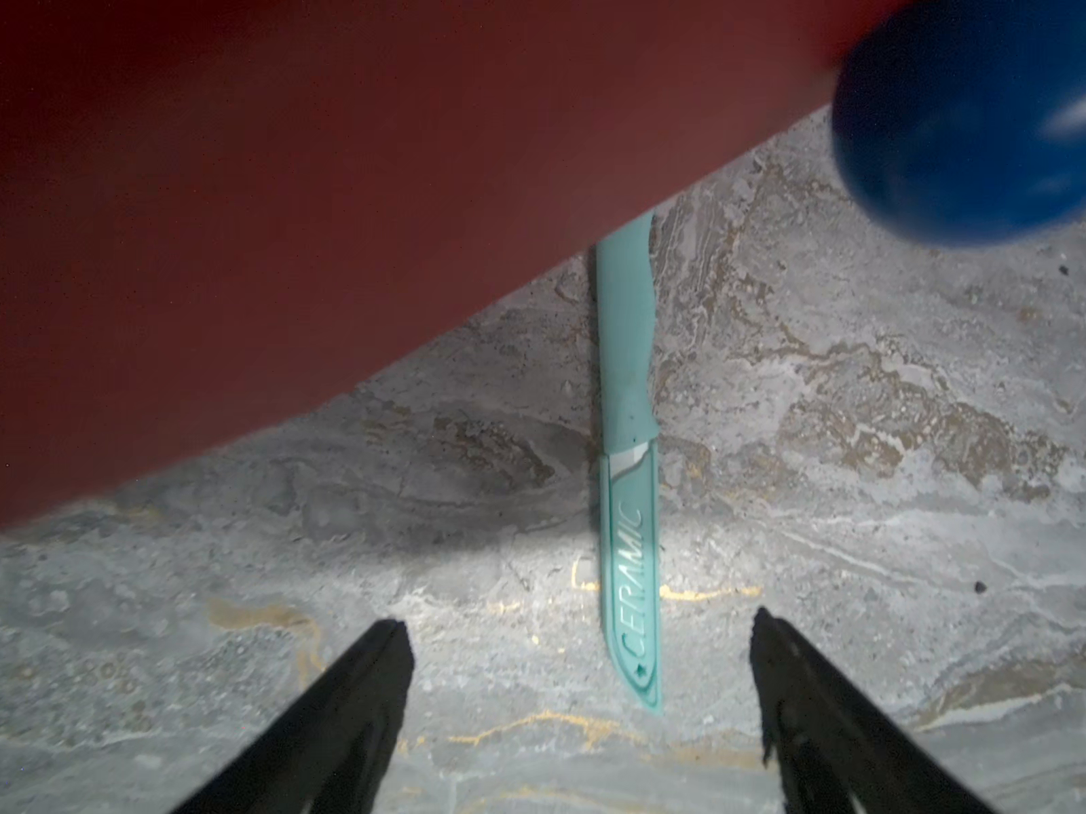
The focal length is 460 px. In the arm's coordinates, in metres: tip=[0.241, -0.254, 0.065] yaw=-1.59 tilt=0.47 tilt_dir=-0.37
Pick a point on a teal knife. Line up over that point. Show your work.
Teal knife: pixel (626, 295)
Spot straight below the gripper: (553, 542)
Error right in the picture ≈ 0.025 m
Error up in the picture ≈ 0.077 m
Picture right, in the arm's axes = (cos(yaw), sin(yaw)) = (cos(-1.59), sin(-1.59)) = (-0.019, -1.000)
Picture up, in the arm's axes = (-sin(yaw), cos(yaw)) = (1.000, -0.019)
Move = error right · picture right + error up · picture up = 0.025 · (-0.019, -1.000) + 0.077 · (1.000, -0.019) = (0.077, -0.026) m
New position = tip + move = (0.241, -0.254) + (0.077, -0.026) = (0.318, -0.280) m
Distance to move = √(0.077² + (-0.026)²) = 0.081 m
Lined up already (within 0.02 m)? 0.081 ≥ 0.02, so no
